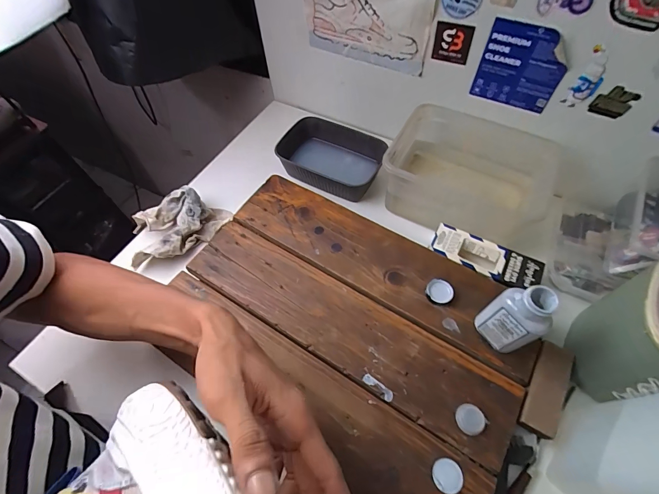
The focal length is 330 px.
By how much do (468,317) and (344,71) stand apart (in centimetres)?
44.4

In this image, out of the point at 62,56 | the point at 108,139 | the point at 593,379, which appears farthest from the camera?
the point at 108,139

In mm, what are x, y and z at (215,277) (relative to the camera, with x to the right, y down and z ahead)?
(-146, 39, 427)

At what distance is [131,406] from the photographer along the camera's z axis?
23.7 centimetres

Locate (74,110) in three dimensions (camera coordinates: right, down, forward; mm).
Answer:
(-813, -435, 1056)

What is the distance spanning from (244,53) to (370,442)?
0.694 m

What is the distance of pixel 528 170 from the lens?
19.63 inches

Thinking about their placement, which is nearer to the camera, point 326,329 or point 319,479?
point 319,479

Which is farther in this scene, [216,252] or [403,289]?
[216,252]

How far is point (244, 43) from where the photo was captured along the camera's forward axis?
61.4cm

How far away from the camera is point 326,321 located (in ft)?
1.281

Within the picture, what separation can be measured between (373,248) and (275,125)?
39.6 centimetres

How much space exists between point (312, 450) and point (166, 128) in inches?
42.45

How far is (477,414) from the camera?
0.334 meters

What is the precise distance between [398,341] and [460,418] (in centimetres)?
9.5

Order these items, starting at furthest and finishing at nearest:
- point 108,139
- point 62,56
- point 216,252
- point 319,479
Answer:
point 108,139, point 62,56, point 216,252, point 319,479

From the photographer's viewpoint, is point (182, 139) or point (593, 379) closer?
point (593, 379)

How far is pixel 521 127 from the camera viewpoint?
47.1cm

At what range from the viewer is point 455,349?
0.370m

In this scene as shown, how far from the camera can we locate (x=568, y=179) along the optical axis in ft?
1.580

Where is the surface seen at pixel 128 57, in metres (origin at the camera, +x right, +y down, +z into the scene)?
(-0.302, -0.286, 0.499)

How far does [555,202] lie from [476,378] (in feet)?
1.029

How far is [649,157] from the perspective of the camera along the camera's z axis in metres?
0.422
